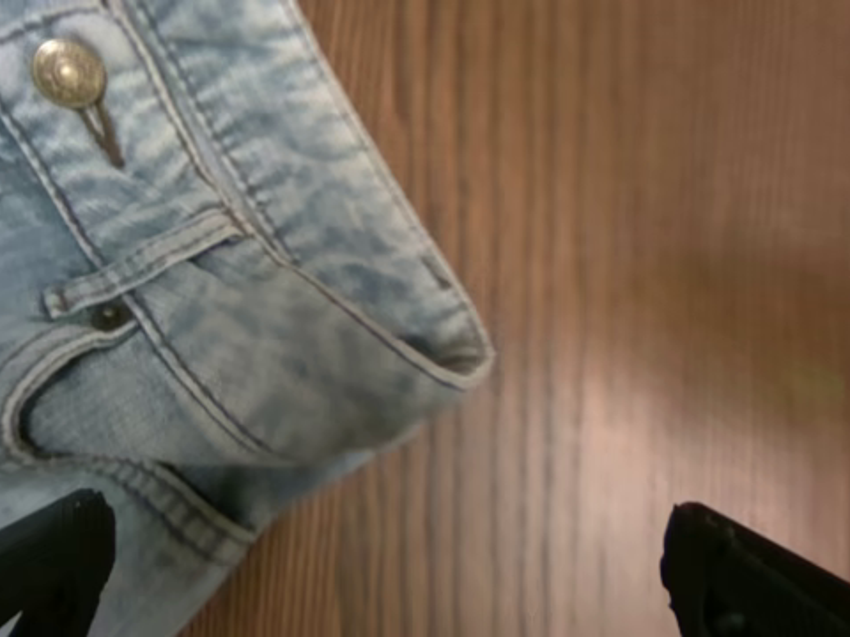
<question>With the camera held level facing south, which way from centre lies the metal button at (69, 78), west or east?</question>
<answer>East.</answer>
<question>Viewing the camera frame through a mirror by mistake, on which side of the gripper would the metal button at (69, 78) seem to be, left or right?</question>
<answer>Right.</answer>
